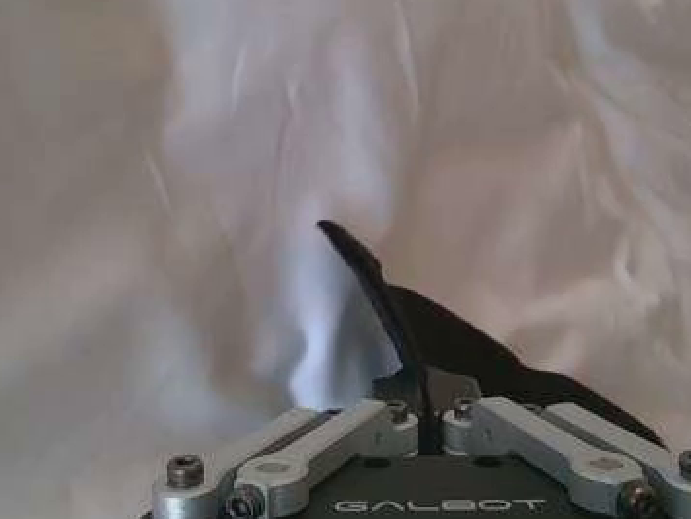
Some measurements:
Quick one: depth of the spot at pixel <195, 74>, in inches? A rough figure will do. 9 inches
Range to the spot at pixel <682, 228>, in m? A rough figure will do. 0.60 metres
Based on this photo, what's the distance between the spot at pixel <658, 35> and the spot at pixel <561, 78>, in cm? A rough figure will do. 28 centimetres
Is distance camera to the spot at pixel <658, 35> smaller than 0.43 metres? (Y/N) N
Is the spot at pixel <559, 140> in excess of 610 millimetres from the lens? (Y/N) N
